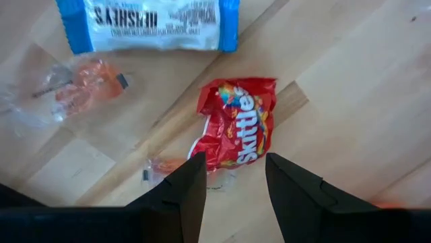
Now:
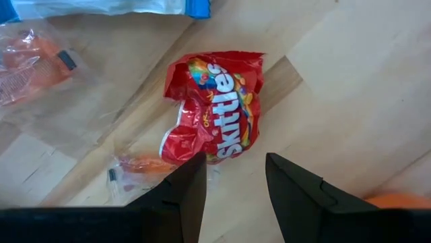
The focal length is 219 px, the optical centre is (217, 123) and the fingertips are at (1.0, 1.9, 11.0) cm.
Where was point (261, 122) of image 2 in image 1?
[273, 134]
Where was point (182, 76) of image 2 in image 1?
[212, 97]
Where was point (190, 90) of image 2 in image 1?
[217, 107]
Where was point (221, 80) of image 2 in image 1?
[244, 101]
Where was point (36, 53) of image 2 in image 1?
[101, 76]
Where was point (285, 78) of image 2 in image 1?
[294, 98]
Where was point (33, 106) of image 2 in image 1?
[89, 116]
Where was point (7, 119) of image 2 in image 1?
[67, 126]
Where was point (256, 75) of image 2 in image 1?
[271, 97]
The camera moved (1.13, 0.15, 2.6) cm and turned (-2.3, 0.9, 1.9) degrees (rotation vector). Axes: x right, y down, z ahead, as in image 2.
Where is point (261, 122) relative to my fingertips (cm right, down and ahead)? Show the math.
In image 1: (273, 134)
Lens distortion: small
Without the rotation = (273, 134) rotated by (2.3, -0.9, -1.9) degrees = (269, 123)
Parallax in x = 269 - 261 = 8 px, too small to triangulate
Estimated depth ~ 14.6 cm
Right of the camera = (x - centre x) * depth / focal length = (261 - 217) * 14.6 / 219 = 2.9 cm
Down from the camera = (y - centre y) * depth / focal length = (122 - 123) * 14.6 / 219 = -0.1 cm
From the fingertips = (right, down, depth) - fingertips = (2.9, -0.1, 14.6) - (1.0, 1.9, 11.0) = (1.9, -2.0, 3.6) cm
Between the fingers? no
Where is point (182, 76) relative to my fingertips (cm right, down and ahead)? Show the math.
In image 1: (212, 97)
Lens distortion: small
Without the rotation = (212, 97) rotated by (2.3, -0.9, -1.9) degrees = (208, 88)
Parallax in x = 208 - 182 = 26 px
Pixels from centre = 208 - 217 = -9 px
Depth = (focal length * move right - pixels from centre * move ahead) / parallax = (219 * 1.13 - (-9) * 2.6) / 26 = (247.47 - (-23.4)) / 26 = 270.87 / 26 = 10.4 cm
Right of the camera = (x - centre x) * depth / focal length = (182 - 217) * 10.4 / 219 = -1.7 cm
Down from the camera = (y - centre y) * depth / focal length = (76 - 123) * 10.4 / 219 = -2.2 cm
From the fingertips = (right, down, depth) - fingertips = (-1.7, -2.2, 10.4) - (1.0, 1.9, 11.0) = (-2.7, -4.1, -0.6) cm
Between the fingers? no
